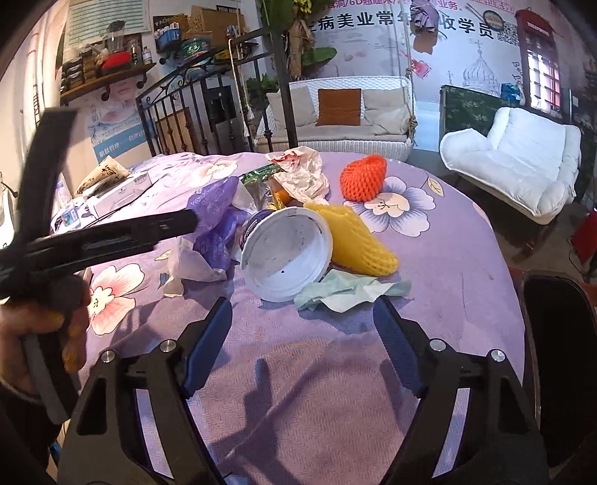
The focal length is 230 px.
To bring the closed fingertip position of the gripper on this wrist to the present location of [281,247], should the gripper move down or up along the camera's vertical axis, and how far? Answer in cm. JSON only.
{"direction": "up", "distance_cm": 3.1}

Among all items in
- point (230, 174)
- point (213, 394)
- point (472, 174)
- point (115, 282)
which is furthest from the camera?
point (472, 174)

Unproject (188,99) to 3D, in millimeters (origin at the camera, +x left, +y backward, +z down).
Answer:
(670, -1035, -827)

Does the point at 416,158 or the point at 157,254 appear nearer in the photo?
the point at 157,254

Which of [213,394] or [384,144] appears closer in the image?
[213,394]

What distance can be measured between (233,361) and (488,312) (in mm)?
220

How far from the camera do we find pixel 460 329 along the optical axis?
145 mm

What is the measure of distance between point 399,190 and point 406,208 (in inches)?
1.93

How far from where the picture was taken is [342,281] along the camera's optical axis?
20.0 centimetres

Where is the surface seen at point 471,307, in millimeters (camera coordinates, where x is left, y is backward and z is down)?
(-149, -157, 59)

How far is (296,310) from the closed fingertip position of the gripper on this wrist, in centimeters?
7.1

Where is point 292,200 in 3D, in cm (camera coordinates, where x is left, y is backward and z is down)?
(1.4, -31.8, -5.7)

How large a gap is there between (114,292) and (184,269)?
16.4 centimetres

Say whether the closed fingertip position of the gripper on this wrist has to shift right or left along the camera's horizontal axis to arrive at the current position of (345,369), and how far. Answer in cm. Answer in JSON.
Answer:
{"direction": "right", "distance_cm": 2.9}

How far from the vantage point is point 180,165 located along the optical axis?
69.8 cm

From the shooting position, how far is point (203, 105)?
4.324 feet

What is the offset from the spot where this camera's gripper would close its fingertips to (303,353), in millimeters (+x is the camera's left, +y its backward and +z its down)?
(0, -28, 47)

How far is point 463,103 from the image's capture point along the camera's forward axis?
134.7cm

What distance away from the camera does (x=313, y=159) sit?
37.7 centimetres

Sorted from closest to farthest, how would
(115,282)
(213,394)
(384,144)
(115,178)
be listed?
(213,394)
(115,282)
(115,178)
(384,144)

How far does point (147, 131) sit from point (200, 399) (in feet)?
6.20

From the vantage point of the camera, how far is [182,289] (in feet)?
0.74

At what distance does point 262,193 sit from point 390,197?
0.19m

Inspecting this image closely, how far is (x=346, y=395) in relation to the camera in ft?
0.41

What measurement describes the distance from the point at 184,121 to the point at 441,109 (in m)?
2.20

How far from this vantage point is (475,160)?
85.5 cm

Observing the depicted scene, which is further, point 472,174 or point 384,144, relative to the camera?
point 384,144
